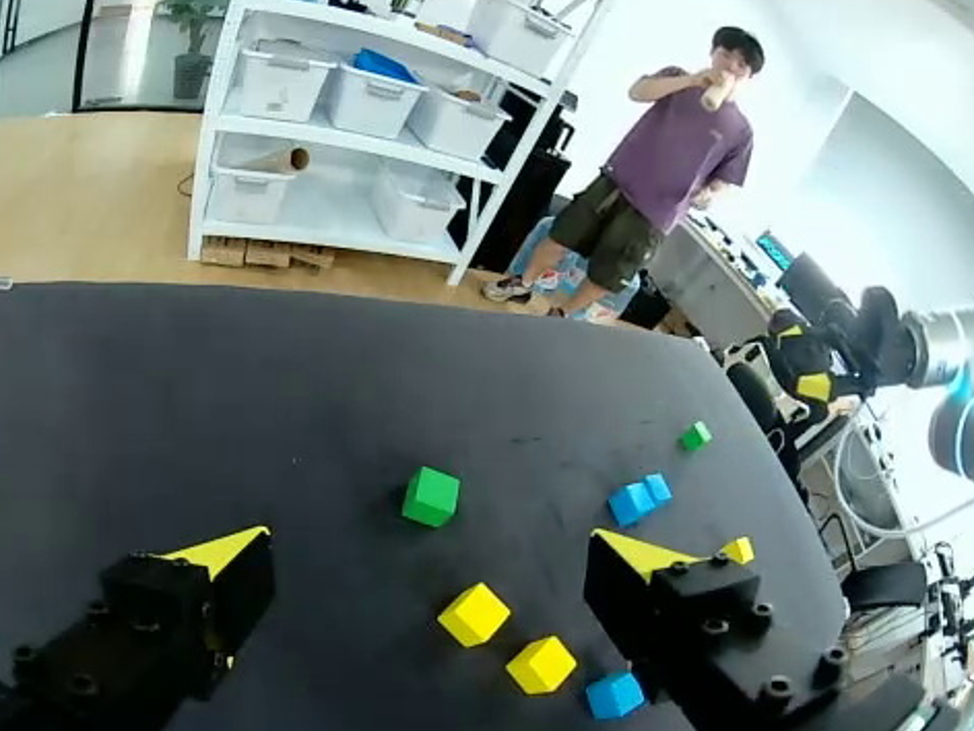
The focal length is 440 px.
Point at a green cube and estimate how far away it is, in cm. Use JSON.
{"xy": [430, 494], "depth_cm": 29.4}
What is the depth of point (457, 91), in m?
1.501
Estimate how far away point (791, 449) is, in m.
1.219
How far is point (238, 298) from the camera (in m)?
0.376
